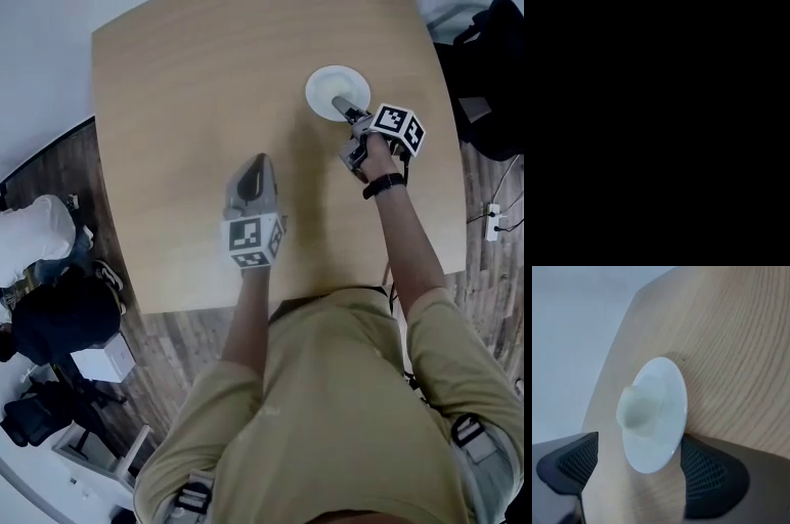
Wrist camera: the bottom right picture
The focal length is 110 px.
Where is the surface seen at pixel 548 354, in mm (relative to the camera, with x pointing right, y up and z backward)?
(-507, 174, -327)

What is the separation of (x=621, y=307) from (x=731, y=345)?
0.51 meters

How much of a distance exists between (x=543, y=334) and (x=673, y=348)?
56.5 centimetres

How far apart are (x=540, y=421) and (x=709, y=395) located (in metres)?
0.88

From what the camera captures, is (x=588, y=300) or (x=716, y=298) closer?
(x=716, y=298)

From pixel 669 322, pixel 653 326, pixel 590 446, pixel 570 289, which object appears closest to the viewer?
pixel 590 446

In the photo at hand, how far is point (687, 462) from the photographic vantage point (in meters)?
0.08

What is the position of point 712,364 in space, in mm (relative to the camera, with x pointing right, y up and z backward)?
(52, 29, -105)

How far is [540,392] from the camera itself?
15.16 inches

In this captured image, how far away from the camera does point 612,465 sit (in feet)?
0.72

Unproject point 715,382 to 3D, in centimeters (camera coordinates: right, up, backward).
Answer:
(5.1, 1.1, -10.1)

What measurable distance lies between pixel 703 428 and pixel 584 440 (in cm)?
9.7

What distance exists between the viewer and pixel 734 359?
0.296ft

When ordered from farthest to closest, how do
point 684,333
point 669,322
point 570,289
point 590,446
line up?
point 570,289, point 669,322, point 684,333, point 590,446

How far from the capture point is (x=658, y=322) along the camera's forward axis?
0.19 meters

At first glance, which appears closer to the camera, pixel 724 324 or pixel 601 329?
pixel 724 324

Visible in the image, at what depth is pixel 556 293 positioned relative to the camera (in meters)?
0.22

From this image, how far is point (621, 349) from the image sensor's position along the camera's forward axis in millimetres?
329

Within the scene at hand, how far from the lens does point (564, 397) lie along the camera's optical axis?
46.8cm

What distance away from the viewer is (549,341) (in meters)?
0.30

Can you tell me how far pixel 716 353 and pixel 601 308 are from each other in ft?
1.67

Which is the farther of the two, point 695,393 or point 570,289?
point 570,289

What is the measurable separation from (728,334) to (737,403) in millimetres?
65
